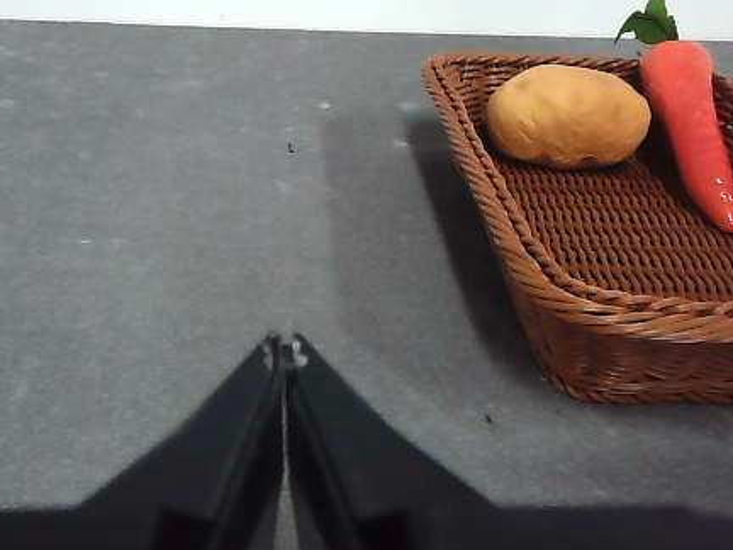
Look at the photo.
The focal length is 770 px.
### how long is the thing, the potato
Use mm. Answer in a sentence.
The actual length of the potato is close to 92 millimetres.

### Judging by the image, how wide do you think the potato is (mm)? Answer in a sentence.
In reality, the potato is 61 millimetres wide.

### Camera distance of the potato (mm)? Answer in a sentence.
The potato is at a depth of 446 millimetres.

